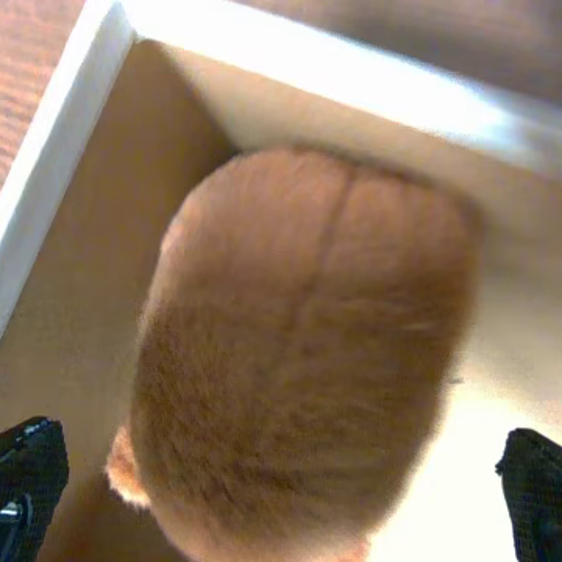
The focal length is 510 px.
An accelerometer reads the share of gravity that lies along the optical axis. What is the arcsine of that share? 79 degrees
